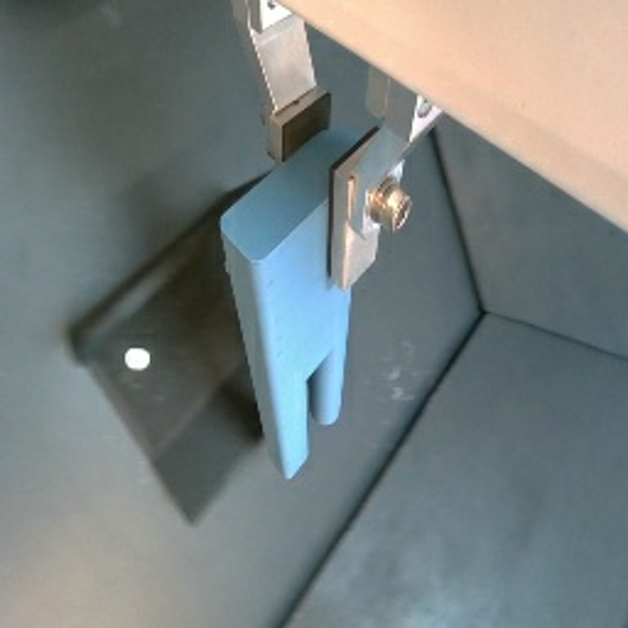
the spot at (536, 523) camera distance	33.5 centimetres
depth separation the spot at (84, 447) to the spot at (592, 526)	11.6 centimetres
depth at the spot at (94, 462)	22.4 centimetres
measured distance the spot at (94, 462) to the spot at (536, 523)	35.3 centimetres
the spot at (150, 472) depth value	24.2 centimetres
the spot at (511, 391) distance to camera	38.5 centimetres
